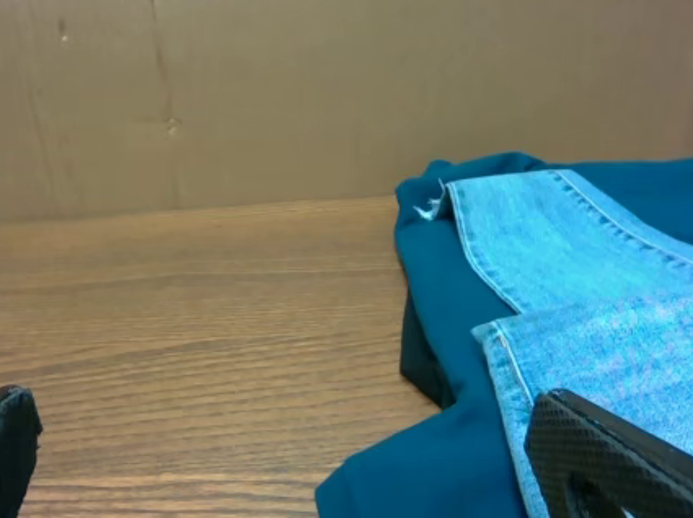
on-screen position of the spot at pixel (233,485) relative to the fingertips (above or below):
below
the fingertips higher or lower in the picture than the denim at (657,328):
lower
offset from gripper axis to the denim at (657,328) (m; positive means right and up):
[0.20, -0.10]
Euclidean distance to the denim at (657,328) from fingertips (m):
0.28
